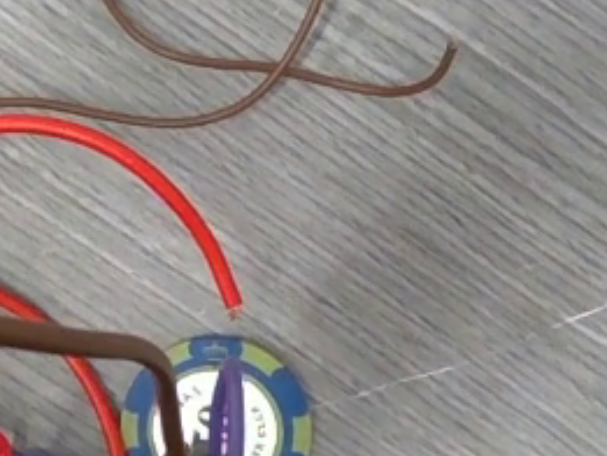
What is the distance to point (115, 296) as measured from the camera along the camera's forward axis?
208mm

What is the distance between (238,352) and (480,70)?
2.91 inches

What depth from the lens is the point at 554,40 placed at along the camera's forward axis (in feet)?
0.68

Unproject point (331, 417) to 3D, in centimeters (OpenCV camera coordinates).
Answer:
(0.6, 4.0, 21.0)

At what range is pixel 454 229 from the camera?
209mm

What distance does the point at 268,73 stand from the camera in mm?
207

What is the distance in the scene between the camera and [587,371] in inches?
8.27

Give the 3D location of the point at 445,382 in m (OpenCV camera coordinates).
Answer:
(0.029, 0.033, 0.210)

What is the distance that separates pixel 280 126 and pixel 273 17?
0.02 m

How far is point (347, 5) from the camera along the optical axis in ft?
0.68

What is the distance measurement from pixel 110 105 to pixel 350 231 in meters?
0.06

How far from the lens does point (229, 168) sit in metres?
0.21

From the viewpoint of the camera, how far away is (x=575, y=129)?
0.21 meters

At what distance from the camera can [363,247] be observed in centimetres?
20.8

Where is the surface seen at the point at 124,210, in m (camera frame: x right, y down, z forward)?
(-0.037, -0.003, 0.208)
